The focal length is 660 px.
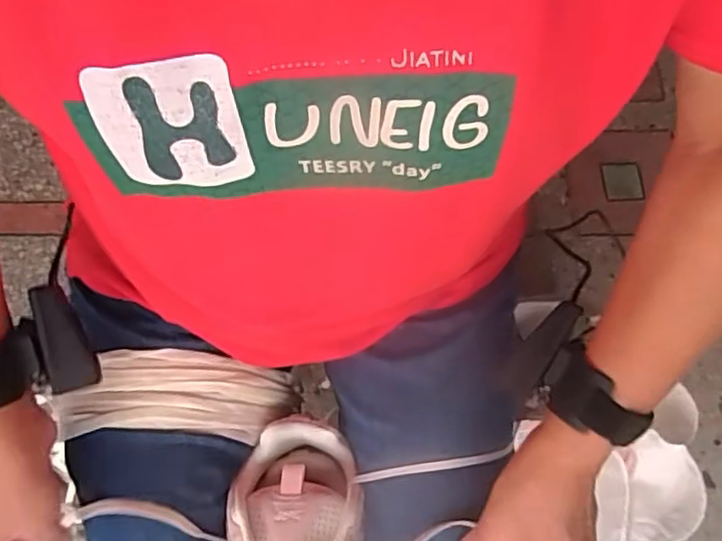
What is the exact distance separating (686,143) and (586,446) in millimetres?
173

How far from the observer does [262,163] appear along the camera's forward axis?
285 millimetres

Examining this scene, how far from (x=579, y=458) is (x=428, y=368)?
0.437 feet

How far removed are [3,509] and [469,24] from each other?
39.3 centimetres

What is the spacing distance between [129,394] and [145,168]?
0.247 meters

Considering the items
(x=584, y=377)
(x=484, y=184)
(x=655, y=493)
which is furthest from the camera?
(x=655, y=493)

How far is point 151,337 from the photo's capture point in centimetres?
49.2

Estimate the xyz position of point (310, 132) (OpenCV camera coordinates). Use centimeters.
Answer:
(-2.1, -5.6, 27.2)

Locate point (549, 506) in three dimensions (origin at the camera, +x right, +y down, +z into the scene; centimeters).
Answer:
(10.9, 13.6, 38.3)

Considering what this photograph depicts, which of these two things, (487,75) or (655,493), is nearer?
(487,75)

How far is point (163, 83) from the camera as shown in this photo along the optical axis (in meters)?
0.245

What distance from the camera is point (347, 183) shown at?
29.8 cm

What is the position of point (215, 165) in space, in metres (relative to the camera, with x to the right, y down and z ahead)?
(-0.062, -0.044, 0.281)

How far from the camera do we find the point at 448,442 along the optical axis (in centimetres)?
46.9

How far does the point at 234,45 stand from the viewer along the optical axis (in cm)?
23.8

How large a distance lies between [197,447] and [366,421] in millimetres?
124

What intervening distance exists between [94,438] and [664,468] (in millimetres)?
479

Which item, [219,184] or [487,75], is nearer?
[487,75]

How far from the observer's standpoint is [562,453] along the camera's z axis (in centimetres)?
37.4

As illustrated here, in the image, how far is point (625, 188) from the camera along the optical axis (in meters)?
1.072

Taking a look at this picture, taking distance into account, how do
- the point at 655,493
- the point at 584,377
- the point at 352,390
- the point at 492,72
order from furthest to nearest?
the point at 655,493, the point at 352,390, the point at 584,377, the point at 492,72

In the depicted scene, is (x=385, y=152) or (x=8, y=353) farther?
(x=8, y=353)

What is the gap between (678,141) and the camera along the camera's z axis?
357 mm
